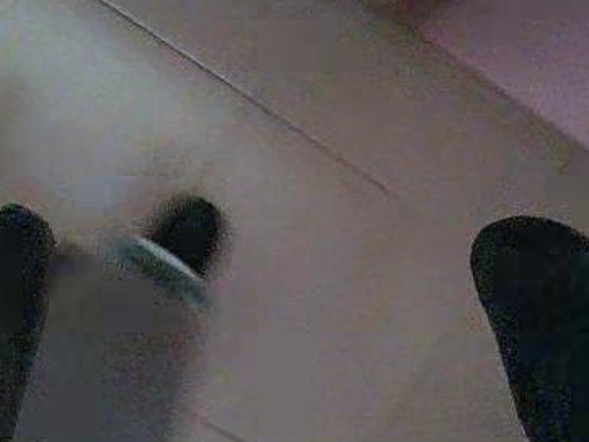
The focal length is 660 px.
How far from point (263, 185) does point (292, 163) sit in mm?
35

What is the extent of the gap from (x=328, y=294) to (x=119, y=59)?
0.998ft

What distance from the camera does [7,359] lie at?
0.249 ft

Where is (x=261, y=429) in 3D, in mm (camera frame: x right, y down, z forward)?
(-34, 206, 663)

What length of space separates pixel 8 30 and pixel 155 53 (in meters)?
0.138

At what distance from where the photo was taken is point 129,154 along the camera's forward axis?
2.009 ft

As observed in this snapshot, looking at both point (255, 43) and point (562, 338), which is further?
point (255, 43)

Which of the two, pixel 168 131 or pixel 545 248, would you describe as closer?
pixel 545 248

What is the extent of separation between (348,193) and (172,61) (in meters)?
0.213

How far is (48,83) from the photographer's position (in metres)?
0.589

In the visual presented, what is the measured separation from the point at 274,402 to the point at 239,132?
0.875 feet

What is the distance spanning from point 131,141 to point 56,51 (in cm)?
10.9

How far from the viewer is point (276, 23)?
2.046 feet

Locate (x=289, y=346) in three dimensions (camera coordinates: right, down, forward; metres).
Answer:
(-0.007, 0.123, 0.662)

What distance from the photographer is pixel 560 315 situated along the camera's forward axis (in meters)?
0.083

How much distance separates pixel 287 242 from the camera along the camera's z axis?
0.650 meters

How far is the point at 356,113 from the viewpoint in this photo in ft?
2.123

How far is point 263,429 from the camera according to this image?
0.663 meters

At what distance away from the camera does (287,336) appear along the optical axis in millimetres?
661

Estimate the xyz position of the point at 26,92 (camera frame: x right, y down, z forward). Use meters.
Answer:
(-0.250, -0.121, 0.586)

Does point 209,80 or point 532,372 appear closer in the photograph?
point 532,372
